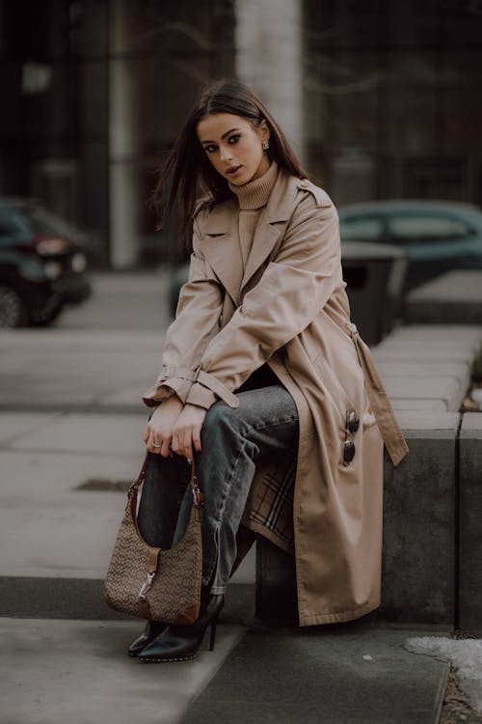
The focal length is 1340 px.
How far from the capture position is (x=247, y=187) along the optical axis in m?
4.26

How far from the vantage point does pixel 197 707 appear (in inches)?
139

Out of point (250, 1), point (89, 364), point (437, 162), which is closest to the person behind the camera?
point (89, 364)

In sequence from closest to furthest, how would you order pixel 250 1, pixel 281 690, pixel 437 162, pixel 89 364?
1. pixel 281 690
2. pixel 89 364
3. pixel 250 1
4. pixel 437 162

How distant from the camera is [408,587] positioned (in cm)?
429

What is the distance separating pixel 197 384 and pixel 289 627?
2.94ft

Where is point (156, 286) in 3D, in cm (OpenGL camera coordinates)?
(-164, 147, -2603)

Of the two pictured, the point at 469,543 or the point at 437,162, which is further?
the point at 437,162

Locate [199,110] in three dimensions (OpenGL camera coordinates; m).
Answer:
(-0.13, 0.78, -4.17)

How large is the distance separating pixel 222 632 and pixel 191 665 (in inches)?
14.0

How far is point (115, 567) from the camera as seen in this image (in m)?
3.95

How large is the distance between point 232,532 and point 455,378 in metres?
2.11

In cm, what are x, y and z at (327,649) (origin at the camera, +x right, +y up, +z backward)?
(26, -86, -404)

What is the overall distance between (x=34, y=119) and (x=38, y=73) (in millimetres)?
1077

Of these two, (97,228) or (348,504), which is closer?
(348,504)

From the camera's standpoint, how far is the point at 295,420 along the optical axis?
401 centimetres

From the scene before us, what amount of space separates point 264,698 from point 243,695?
0.06m

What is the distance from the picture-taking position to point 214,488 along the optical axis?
3.87m

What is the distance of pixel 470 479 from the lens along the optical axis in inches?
165

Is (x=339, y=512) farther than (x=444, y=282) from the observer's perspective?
No

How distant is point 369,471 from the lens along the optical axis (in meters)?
4.21

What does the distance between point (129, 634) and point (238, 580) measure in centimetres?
75

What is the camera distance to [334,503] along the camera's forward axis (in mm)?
4051
